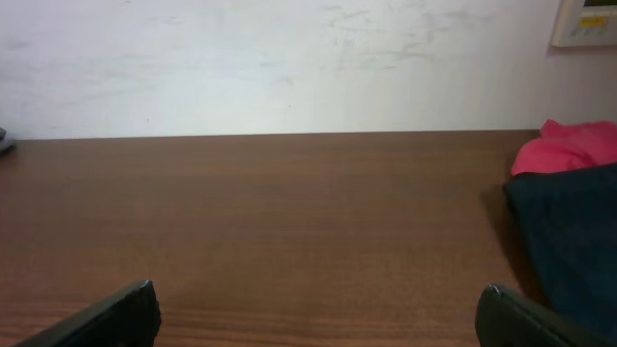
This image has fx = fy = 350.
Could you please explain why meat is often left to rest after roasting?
Resting lets the juices settle back through the meat, so less is lost when it is carved.
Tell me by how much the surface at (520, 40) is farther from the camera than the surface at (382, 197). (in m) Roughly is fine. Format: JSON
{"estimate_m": 0.09}
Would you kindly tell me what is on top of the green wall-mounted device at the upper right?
The device is white, not green.
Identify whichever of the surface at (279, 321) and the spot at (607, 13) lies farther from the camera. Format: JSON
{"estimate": "spot at (607, 13)"}
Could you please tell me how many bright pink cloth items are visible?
There is one bright pink cloth item visible.
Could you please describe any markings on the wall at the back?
The wall has faint grey scuffs and streaks on it.
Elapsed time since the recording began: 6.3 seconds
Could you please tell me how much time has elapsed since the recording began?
The elapsed time since the recording began is 6.3 seconds.
